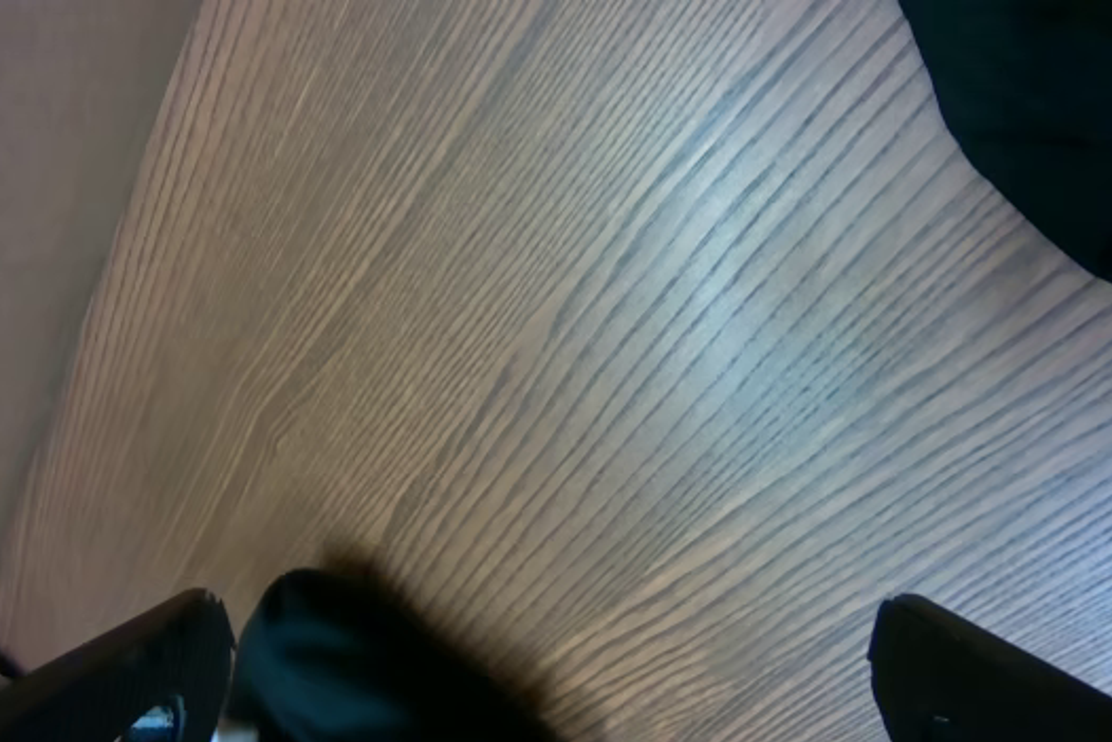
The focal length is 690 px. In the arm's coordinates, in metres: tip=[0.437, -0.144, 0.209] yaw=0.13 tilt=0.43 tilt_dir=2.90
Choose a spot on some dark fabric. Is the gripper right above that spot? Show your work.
Dark fabric: at (1085, 83)
Going straight down, the gripper lands at: (755, 330)
Offset right in the picture ~ 0.097 m
Offset up in the picture ~ 0.090 m
Picture right, in the arm's axes = (cos(yaw), sin(yaw)) = (cos(0.13), sin(0.13)) = (0.992, 0.130)
Picture up, in the arm's axes = (-sin(yaw), cos(yaw)) = (-0.130, 0.992)
Move = offset right * picture right + offset up * picture up = 0.097 * (0.992, 0.130) + 0.090 * (-0.130, 0.992) = (0.085, 0.102) m
Goal = tip + move = (0.437, -0.144) + (0.085, 0.102) = (0.522, -0.042) m
Length of the move = sqrt(0.085**2 + 0.102**2) = 0.133 m
Lined up (within 0.02 m)? 0.133 >= 0.02, so no
